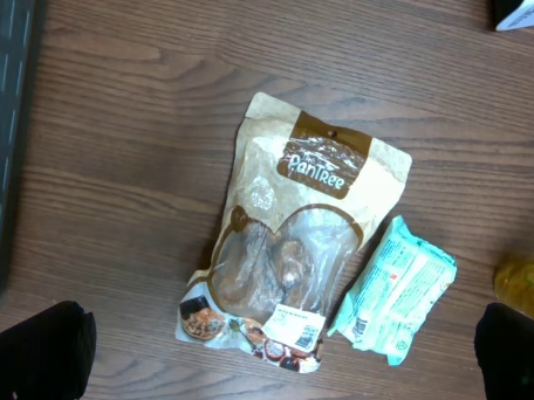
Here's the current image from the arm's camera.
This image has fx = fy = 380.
The brown snack bag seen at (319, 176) sits 25.0 centimetres from the gripper's fingertips.
Counting only the direction the gripper points, the teal packet is ahead of the jaw tips by 19.8 centimetres.
In the left-right direction, the teal packet is displaced from the claw by 11.8 centimetres right.
